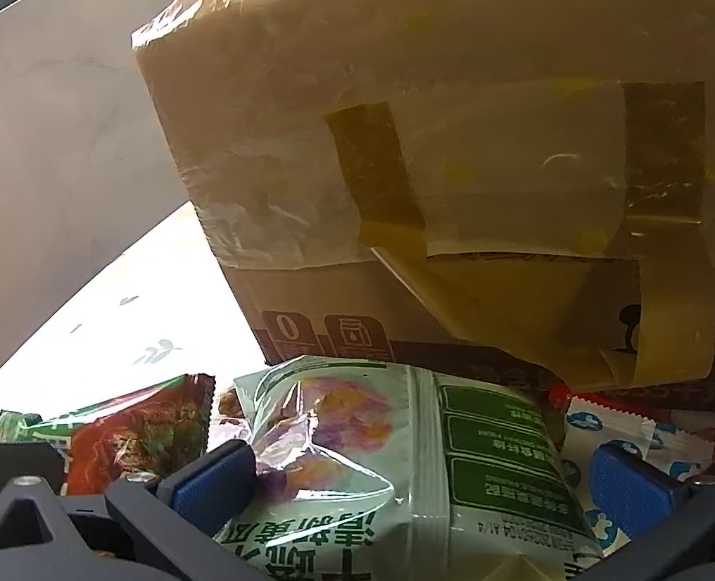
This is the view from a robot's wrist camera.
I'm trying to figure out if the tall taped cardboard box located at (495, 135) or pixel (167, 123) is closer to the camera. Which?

the tall taped cardboard box located at (495, 135)

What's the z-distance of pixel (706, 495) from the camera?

roughly 7.1 cm

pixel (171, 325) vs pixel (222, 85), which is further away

pixel (171, 325)

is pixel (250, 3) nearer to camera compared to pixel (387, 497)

no

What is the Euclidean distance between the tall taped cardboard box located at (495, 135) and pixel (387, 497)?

roughly 12.4 cm

